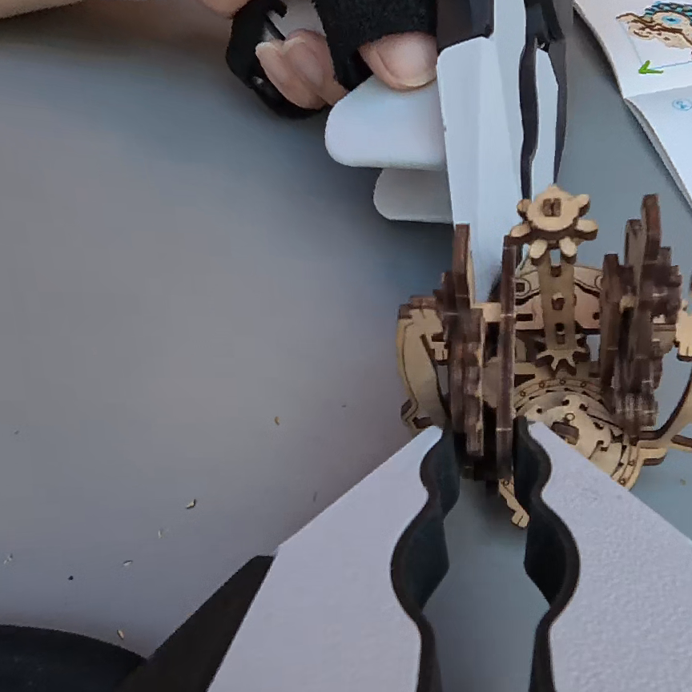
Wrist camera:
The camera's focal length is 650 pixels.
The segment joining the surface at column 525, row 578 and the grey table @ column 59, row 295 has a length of 17.6 centimeters.
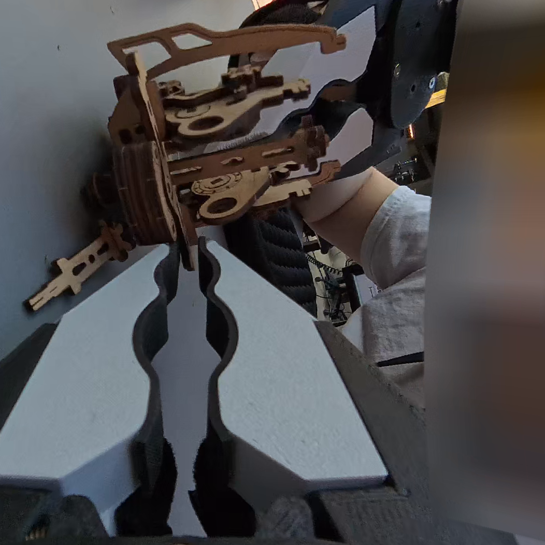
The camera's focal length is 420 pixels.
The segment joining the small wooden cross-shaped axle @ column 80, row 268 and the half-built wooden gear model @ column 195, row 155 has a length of 5.2 centimeters.
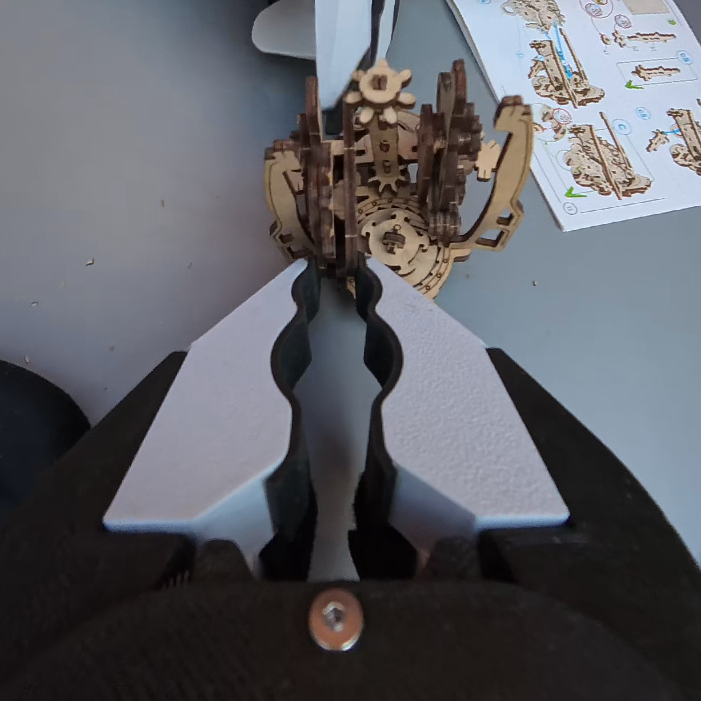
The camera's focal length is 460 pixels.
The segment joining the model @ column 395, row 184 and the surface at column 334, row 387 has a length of 7.0 centimeters.
